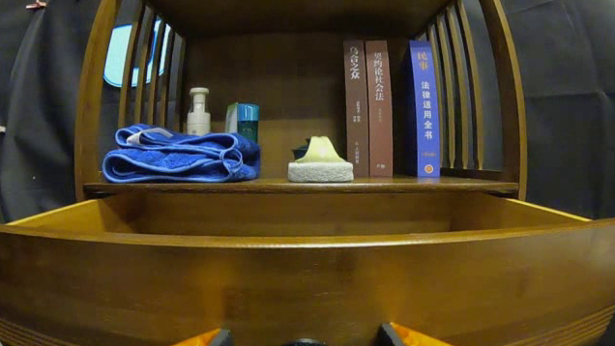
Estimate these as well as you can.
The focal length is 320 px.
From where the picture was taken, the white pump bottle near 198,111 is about 55.0 cm away.
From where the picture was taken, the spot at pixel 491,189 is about 33.2 cm away.
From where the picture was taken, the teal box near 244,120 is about 54.1 cm away.
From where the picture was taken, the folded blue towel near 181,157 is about 33.8 cm away.
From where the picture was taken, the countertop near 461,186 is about 32.8 cm away.
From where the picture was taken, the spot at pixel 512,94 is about 32.0 cm away.
